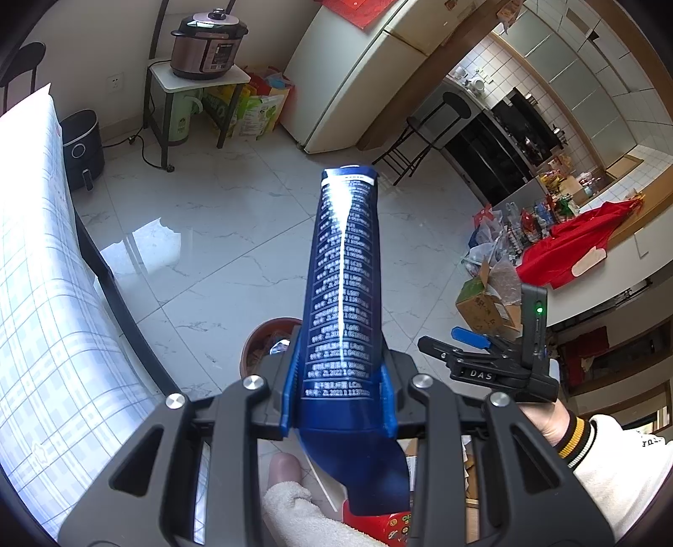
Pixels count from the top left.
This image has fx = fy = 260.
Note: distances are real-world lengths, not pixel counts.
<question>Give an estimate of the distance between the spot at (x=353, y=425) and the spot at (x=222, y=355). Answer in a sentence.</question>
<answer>Measured in 3D, the distance from the spot at (x=353, y=425) to the spot at (x=222, y=355) is 84.9 cm.</answer>
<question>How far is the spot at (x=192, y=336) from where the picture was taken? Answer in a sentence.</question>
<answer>The depth of the spot at (x=192, y=336) is 75.9 cm.</answer>
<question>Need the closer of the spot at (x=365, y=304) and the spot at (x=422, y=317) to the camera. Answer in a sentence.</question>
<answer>Looking at the spot at (x=365, y=304) and the spot at (x=422, y=317), what sits nearer the lens is the spot at (x=365, y=304).</answer>
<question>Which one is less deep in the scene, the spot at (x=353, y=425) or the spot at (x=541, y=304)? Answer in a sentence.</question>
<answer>Looking at the spot at (x=353, y=425) and the spot at (x=541, y=304), what sits nearer the lens is the spot at (x=353, y=425).</answer>
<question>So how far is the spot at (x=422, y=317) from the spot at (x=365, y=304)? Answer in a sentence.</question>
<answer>Measured in 3D, the distance from the spot at (x=422, y=317) to the spot at (x=365, y=304) is 133.5 cm.</answer>
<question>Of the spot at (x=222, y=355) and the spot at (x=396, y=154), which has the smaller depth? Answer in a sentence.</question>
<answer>Of the spot at (x=396, y=154) and the spot at (x=222, y=355), the one nearer the lens is the spot at (x=222, y=355).</answer>
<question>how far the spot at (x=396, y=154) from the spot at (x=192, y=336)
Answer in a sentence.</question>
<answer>distance from the spot at (x=396, y=154) to the spot at (x=192, y=336) is roughly 191.8 cm</answer>
